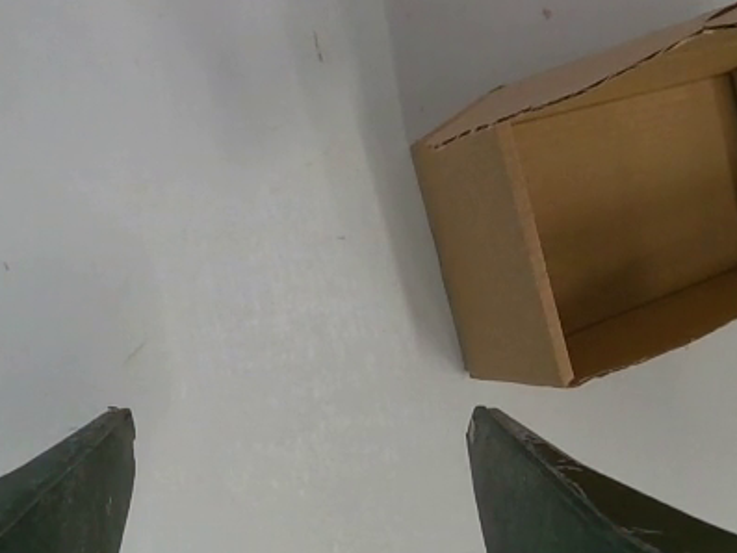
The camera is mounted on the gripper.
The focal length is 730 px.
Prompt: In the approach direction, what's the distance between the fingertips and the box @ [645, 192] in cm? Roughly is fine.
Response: approx. 16 cm

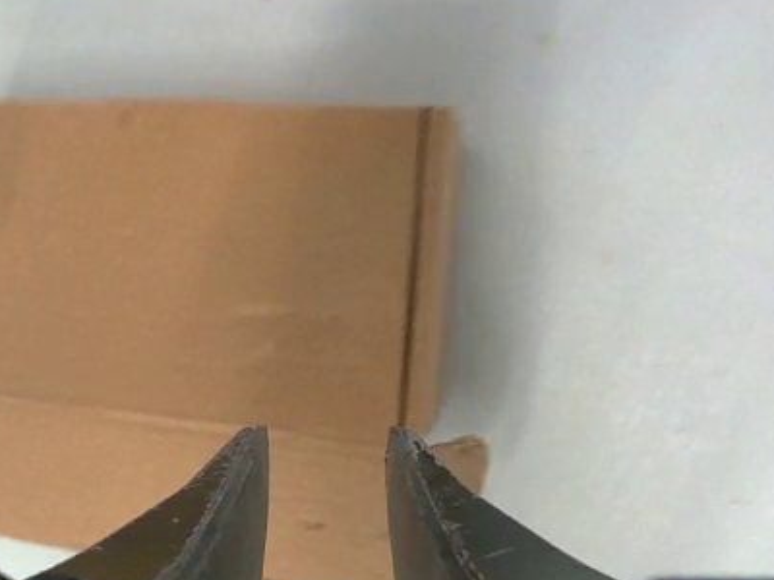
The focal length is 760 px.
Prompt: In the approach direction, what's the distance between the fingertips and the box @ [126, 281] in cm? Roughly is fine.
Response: approx. 8 cm

